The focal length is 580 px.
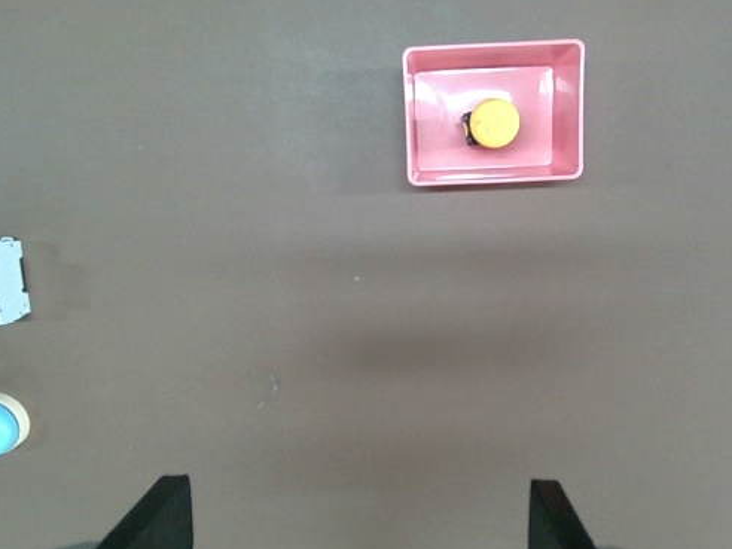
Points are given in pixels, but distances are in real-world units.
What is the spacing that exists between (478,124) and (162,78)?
298mm

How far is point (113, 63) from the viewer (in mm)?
546

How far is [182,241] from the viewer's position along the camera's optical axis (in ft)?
1.88

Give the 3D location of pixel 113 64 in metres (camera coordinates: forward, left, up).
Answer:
(0.546, 0.231, 0.193)

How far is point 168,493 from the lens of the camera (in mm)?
140

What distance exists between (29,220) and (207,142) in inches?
7.71

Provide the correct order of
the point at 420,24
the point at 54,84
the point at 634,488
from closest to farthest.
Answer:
1. the point at 420,24
2. the point at 54,84
3. the point at 634,488

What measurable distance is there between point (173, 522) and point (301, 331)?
442mm

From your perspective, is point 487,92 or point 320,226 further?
point 320,226

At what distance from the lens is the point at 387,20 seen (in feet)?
1.71

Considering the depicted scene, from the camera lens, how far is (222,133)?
551mm

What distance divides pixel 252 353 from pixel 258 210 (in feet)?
0.47

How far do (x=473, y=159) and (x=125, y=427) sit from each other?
45.2cm

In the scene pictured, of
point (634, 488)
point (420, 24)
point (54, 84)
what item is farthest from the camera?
point (634, 488)

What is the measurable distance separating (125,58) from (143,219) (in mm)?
148

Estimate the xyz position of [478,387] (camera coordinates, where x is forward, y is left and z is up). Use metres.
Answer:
(0.581, -0.115, -0.116)

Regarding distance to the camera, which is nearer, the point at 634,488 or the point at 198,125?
the point at 198,125

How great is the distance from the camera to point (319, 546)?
2.066 feet

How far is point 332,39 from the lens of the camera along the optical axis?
52.7 cm

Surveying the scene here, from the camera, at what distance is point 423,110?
0.53 metres

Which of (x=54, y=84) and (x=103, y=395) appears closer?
(x=54, y=84)

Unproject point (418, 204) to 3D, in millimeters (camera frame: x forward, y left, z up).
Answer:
(550, -51, 66)

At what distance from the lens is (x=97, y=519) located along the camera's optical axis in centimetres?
64.3
